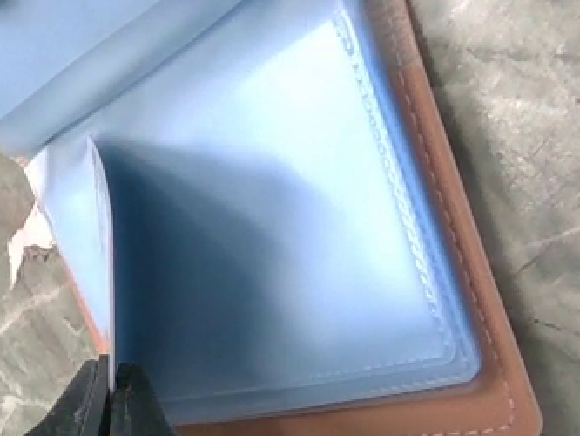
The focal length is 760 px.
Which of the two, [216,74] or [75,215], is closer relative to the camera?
[216,74]

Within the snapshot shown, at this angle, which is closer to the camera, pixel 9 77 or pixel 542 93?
pixel 542 93

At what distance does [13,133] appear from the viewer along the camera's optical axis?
0.155 m

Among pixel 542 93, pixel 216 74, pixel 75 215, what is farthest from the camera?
pixel 75 215

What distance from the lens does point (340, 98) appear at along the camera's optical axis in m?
0.122

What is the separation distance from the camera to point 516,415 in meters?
0.119

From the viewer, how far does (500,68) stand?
0.377 feet

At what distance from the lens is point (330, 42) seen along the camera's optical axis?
0.122 metres

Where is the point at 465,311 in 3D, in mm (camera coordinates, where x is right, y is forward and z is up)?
(25, 117, -14)

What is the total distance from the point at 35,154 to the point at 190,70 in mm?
48

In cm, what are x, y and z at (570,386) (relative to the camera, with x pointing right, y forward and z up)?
(4.0, 11.7, -2.5)

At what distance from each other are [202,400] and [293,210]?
0.046m

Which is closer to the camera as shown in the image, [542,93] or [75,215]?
[542,93]

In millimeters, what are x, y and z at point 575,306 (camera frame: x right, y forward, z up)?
(39, 115, -13)

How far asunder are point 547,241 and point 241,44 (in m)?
0.057

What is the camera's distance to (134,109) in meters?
0.146

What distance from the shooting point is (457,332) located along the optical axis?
0.117m

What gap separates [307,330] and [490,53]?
2.01 inches

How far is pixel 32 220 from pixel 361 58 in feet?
0.364

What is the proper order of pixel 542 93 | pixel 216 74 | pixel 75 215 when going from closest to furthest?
pixel 542 93 → pixel 216 74 → pixel 75 215

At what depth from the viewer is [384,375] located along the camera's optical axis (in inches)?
4.89

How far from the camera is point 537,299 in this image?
0.118 m

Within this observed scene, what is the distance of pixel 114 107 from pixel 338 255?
0.056 m
